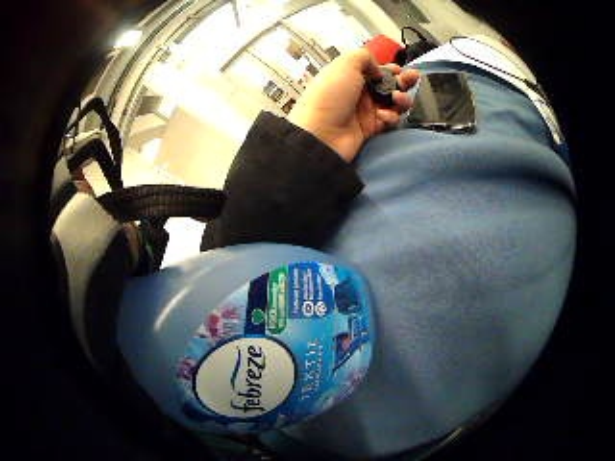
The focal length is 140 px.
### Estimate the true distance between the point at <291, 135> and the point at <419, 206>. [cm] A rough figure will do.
Approximately 9cm.

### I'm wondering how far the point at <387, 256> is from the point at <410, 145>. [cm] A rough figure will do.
Approximately 9cm.

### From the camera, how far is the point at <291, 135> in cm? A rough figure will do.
Approximately 8cm.

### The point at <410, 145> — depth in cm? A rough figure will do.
Approximately 10cm.

